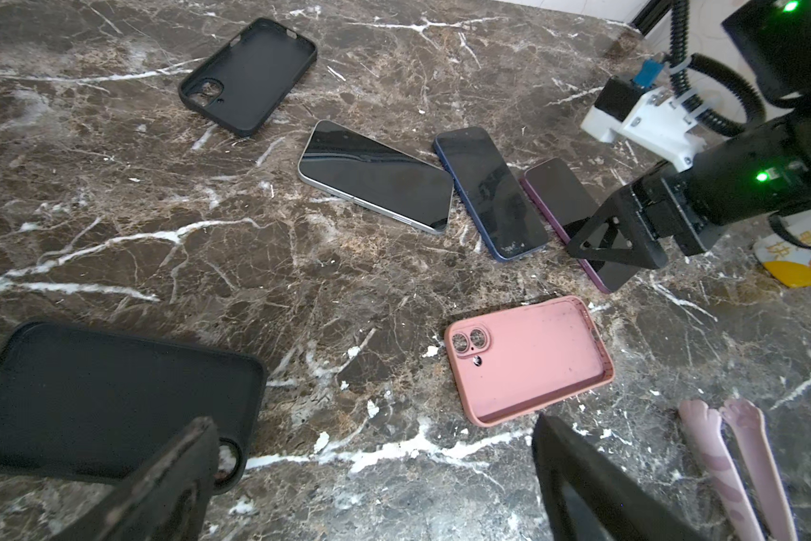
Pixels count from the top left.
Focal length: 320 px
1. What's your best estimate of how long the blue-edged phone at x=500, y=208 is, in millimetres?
145 mm.
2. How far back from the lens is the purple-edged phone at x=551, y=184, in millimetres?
353 mm.
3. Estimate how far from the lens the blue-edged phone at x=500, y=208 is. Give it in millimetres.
322 mm.
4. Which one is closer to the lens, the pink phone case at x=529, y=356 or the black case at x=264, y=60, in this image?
The pink phone case.
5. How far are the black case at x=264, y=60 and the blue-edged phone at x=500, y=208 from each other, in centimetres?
28.2 cm.
